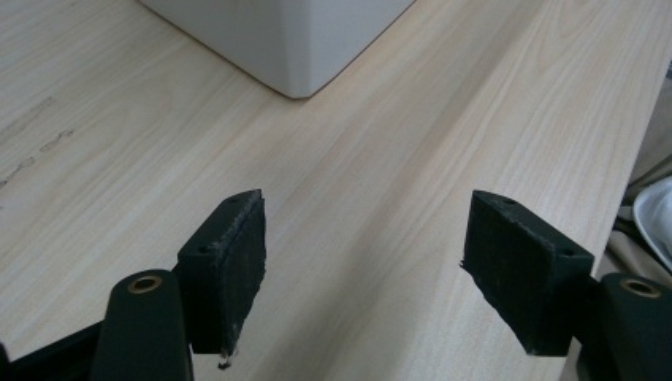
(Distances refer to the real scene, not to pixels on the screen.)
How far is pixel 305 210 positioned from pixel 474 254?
0.09 meters

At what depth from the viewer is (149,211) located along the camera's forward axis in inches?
6.62

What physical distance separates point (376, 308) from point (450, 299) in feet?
0.12

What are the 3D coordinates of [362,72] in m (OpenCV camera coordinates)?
(0.016, -0.073, 0.212)

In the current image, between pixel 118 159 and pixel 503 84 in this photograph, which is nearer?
pixel 118 159

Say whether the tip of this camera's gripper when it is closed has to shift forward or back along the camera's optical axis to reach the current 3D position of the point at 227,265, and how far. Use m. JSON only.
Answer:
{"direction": "back", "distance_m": 0.042}

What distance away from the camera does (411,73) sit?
21.4 cm

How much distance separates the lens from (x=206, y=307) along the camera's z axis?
70 mm

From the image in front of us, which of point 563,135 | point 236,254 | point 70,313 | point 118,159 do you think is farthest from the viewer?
point 563,135

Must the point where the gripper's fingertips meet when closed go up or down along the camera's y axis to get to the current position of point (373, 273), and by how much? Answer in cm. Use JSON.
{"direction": "down", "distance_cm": 3.2}

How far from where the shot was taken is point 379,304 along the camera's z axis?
157 millimetres

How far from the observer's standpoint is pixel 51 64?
202mm

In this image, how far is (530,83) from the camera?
0.22 m

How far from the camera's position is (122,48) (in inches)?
8.27

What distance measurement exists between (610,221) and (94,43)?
0.32 m

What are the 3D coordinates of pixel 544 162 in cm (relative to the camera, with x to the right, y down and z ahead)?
(11.7, -1.6, 19.3)

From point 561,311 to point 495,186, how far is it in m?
0.12

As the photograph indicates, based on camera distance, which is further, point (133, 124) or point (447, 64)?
point (447, 64)

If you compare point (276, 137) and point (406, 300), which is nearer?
point (406, 300)

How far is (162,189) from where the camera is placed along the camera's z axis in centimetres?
17.3

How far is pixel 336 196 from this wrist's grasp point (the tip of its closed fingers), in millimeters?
64

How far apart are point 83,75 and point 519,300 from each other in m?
0.24

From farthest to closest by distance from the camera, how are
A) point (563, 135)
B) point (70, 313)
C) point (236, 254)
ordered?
point (563, 135), point (70, 313), point (236, 254)

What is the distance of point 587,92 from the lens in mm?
216

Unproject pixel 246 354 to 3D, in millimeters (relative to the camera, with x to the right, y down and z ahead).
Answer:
(-38, 69, 145)

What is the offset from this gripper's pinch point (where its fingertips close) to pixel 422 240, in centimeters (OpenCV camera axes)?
(3.3, 1.7, 5.7)
